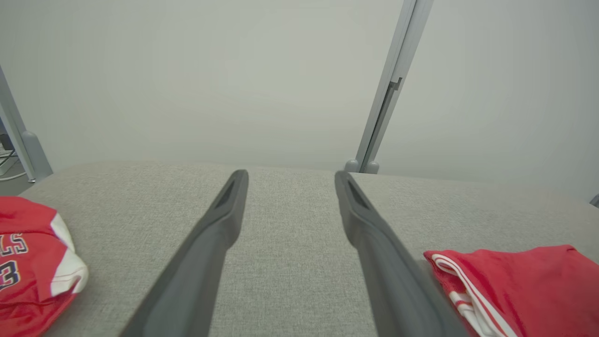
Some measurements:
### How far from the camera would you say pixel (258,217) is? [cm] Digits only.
28.8

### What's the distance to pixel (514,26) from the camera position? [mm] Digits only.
552

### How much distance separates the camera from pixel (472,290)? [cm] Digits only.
19.3

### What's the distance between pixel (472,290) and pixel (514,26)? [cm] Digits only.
70.8

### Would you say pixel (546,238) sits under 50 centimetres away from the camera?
Yes

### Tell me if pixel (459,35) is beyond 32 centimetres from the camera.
Yes

